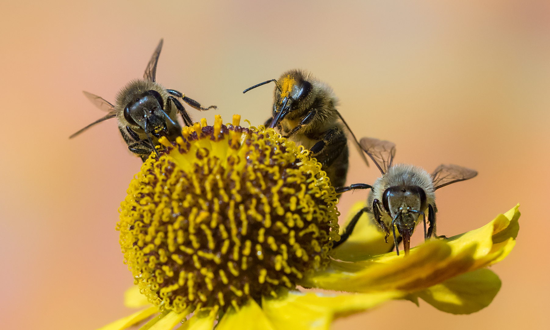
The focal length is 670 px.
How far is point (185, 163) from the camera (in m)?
0.058
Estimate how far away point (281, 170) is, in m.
0.058
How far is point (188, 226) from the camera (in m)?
0.055
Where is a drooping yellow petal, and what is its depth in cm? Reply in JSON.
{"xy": [424, 262], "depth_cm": 4.8}
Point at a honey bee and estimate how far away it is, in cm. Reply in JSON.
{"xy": [402, 194], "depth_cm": 5.6}
